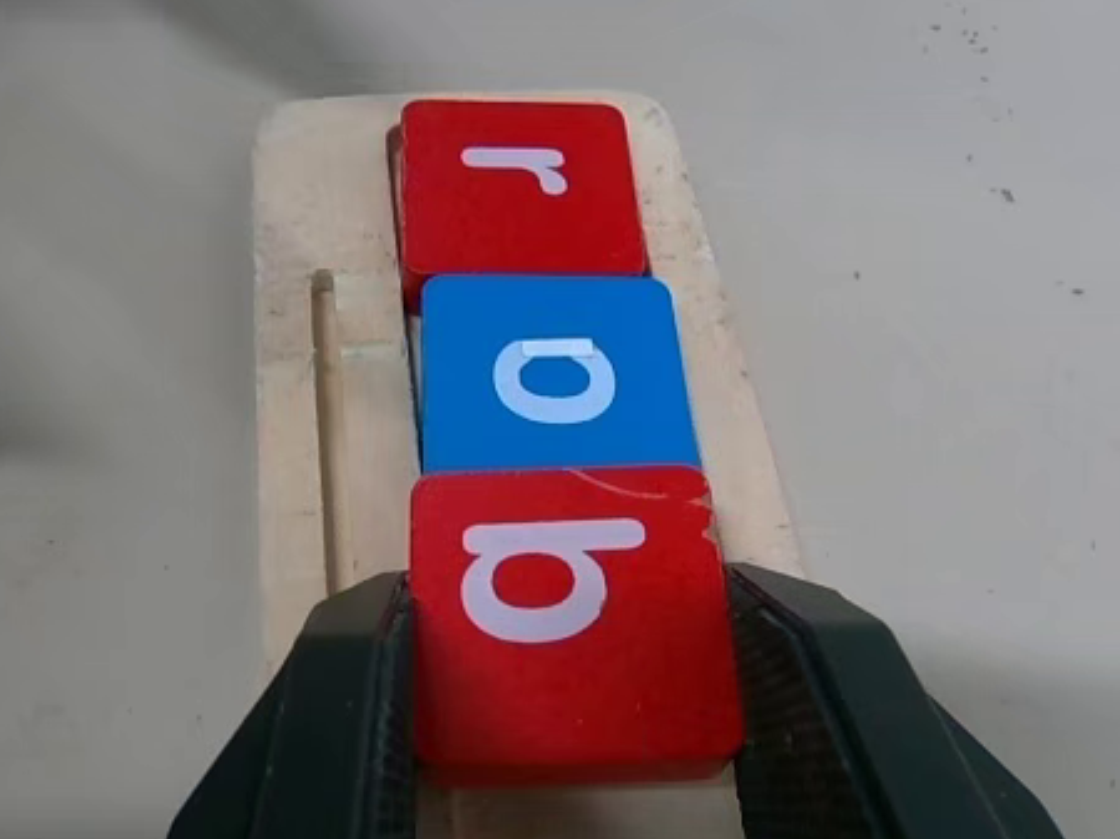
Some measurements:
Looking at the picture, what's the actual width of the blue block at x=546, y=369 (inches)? 1.1 inches.
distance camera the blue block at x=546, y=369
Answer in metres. 0.106 metres.
